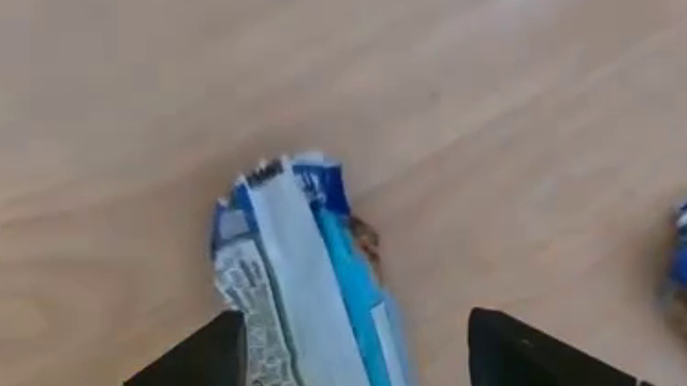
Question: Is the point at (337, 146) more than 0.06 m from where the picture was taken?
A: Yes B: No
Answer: A

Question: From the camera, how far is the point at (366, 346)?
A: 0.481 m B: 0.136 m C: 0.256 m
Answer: B

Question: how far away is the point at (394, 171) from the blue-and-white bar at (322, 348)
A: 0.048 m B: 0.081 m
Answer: A

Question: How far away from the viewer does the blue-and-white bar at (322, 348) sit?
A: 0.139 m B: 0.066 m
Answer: A

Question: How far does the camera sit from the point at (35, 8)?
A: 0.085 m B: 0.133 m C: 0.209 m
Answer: B

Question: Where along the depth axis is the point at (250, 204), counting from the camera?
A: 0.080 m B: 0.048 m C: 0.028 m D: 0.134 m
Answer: D

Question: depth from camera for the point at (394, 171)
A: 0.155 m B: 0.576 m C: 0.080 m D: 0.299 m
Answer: A

